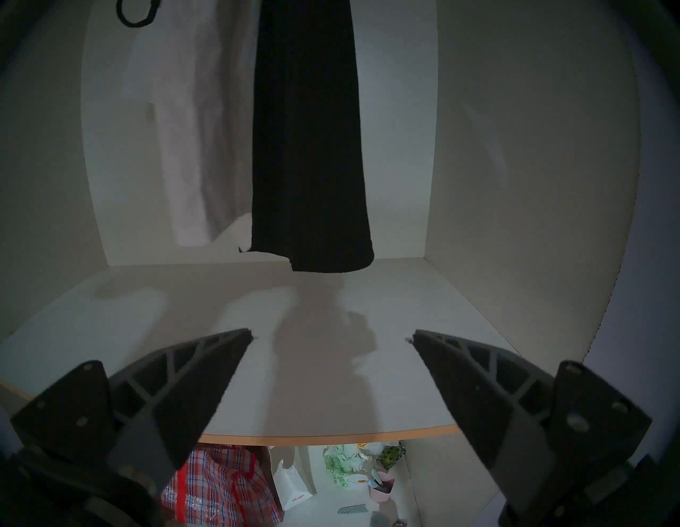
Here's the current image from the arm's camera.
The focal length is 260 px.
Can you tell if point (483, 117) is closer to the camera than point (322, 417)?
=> no
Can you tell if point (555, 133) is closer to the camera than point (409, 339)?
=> yes
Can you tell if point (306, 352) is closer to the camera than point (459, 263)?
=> yes
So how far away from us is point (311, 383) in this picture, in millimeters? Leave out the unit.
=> 340
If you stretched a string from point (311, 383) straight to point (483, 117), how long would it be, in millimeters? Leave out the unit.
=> 540
